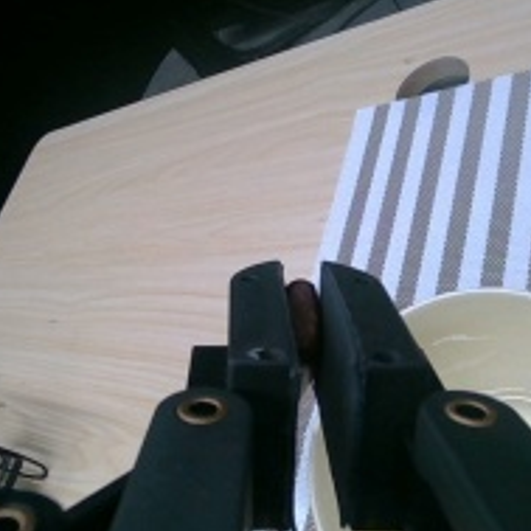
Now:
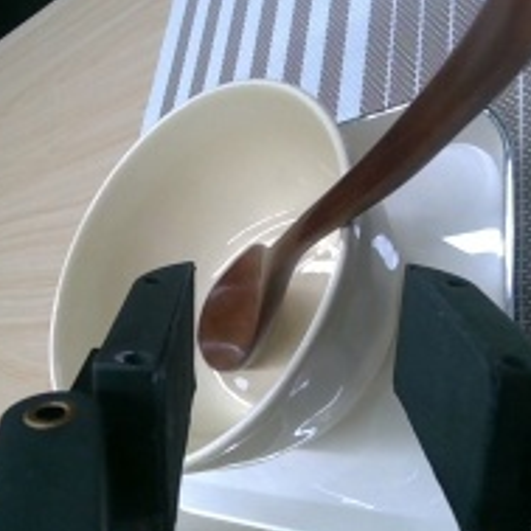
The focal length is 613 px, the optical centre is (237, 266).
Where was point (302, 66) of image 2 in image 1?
[509, 231]
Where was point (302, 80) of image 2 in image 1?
[510, 245]
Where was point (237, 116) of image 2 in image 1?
[509, 315]
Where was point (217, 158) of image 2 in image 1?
[471, 338]
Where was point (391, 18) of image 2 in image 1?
out of view
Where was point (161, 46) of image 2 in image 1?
[341, 163]
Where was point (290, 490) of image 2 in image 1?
out of view
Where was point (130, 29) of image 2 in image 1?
[302, 135]
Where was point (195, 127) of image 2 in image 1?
[461, 312]
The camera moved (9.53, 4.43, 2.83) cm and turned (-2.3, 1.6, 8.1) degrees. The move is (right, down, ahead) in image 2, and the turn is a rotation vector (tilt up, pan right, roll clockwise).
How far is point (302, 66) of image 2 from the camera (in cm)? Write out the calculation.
Same point in image 1: (509, 231)
Lens distortion: small
Without the rotation = (509, 231) rotated by (2.3, -1.6, -8.1) degrees = (481, 170)
Disparity in x = 481 - 302 = 179 px
Pixels from centre = 481 - 237 = 244 px
Depth = (focal length · move right - pixels from centre · move ahead) / disparity = (613 · 9.53 - 244 · 2.83) / 179 = (5841.89 - 690.52) / 179 = 5151.37 / 179 = 28.8 cm
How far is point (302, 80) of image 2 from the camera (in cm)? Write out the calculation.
Same point in image 1: (510, 245)
Lens distortion: small
Without the rotation = (510, 245) rotated by (2.3, -1.6, -8.1) degrees = (483, 184)
Disparity in x = 483 - 302 = 181 px
Pixels from centre = 483 - 237 = 246 px
Depth = (focal length · move right - pixels from centre · move ahead) / disparity = (613 · 9.53 - 246 · 2.83) / 181 = (5841.89 - 696.18) / 181 = 5145.71 / 181 = 28.4 cm
